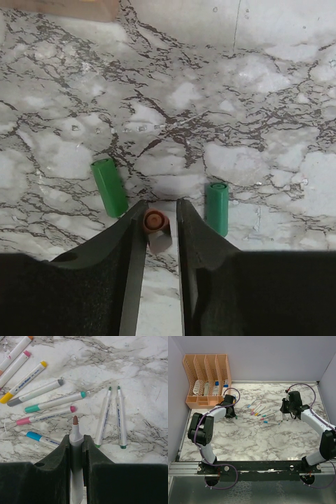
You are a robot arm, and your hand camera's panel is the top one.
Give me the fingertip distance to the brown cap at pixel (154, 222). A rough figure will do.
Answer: I estimate 2 centimetres.
